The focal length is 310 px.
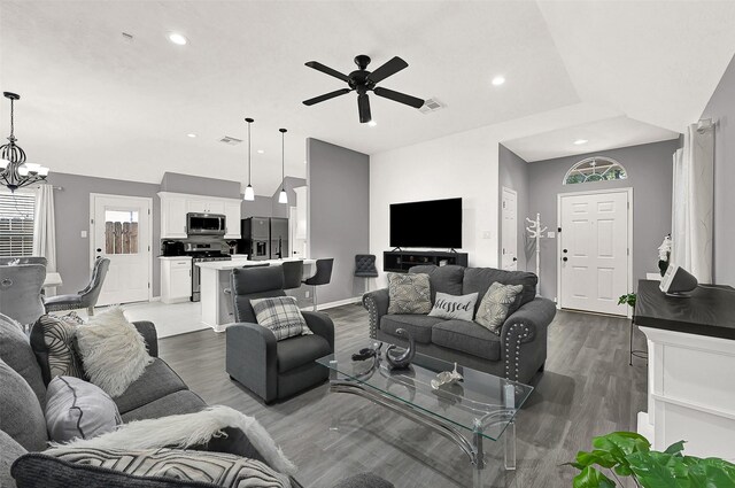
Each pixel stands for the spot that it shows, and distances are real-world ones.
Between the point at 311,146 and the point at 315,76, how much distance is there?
2128 millimetres

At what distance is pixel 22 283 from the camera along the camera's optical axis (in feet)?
9.68

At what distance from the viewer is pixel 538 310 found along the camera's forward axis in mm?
2686

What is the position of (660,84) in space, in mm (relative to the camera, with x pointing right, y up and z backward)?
(2390, 1300, -2559)

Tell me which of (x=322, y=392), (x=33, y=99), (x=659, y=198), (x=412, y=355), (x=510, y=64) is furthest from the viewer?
(x=659, y=198)

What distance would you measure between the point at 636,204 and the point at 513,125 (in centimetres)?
238

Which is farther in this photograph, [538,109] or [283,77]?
[538,109]

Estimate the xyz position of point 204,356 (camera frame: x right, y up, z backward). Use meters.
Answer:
(-1.80, -1.24, -3.47)

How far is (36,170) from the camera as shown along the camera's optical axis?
13.1ft

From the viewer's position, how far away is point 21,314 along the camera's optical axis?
2971 mm

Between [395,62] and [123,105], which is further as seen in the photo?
[123,105]

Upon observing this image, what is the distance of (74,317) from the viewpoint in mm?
1846

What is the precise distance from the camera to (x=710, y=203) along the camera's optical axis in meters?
2.47

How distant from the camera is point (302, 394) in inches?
103

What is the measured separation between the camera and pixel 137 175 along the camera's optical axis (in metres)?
6.54

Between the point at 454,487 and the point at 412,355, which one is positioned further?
the point at 412,355

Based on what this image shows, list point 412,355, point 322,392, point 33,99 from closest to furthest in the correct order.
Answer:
1. point 412,355
2. point 322,392
3. point 33,99

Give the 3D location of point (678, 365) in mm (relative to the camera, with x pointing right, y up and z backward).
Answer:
(1302, -510, -1316)

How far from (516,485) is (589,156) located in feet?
18.1

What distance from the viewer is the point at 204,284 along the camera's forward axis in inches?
183

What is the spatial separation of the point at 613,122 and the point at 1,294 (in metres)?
6.89

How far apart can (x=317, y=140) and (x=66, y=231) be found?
508 cm

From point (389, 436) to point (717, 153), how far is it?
3195 millimetres
